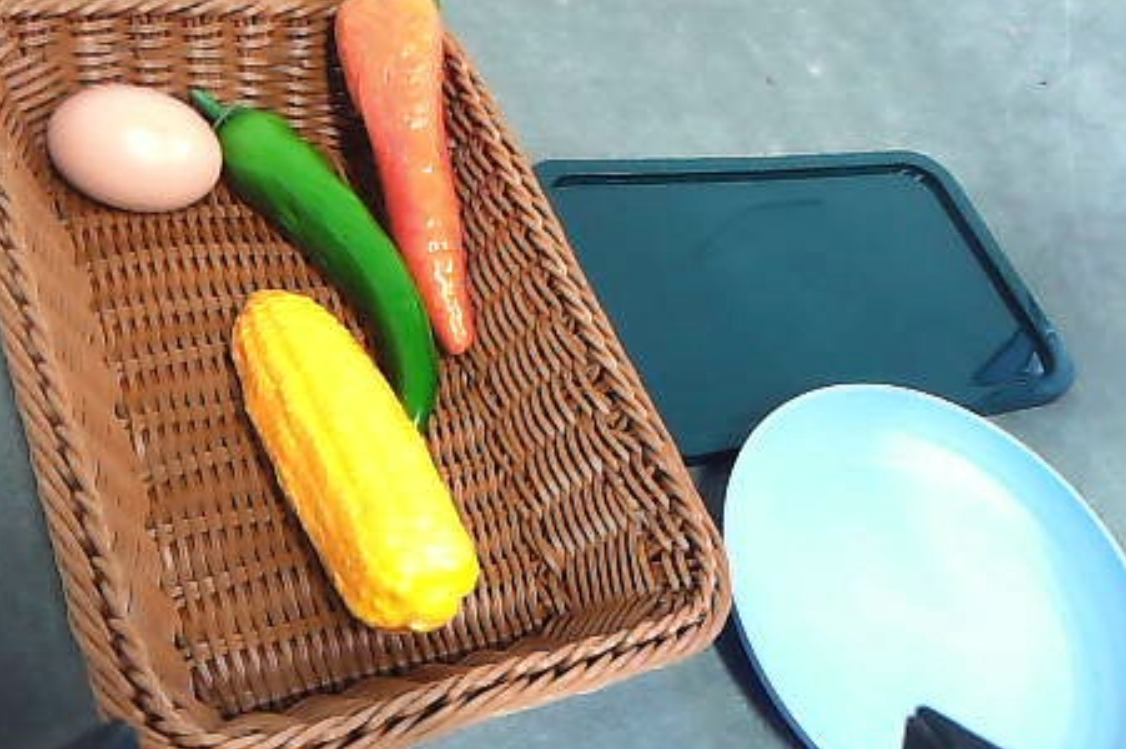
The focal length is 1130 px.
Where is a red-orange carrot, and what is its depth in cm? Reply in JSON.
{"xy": [388, 21], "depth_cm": 42.7}
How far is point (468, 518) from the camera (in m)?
0.411
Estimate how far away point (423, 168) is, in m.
0.428
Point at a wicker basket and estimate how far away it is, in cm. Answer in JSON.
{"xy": [215, 632], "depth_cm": 35.6}
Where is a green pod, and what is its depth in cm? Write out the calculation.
Position in the image: (283, 173)
Edge pixels: (231, 106), (439, 377)
Apparent span = √((439 − 231)² + (377 − 106)²) = 342 px
Actual span ≈ 13.5 cm
Distance from the camera = focal length × actual span / apparent span = 1130 × 13.5 / 342 = 44.6 cm
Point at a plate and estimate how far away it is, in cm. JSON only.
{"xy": [920, 565], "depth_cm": 48.5}
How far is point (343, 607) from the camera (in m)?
0.373
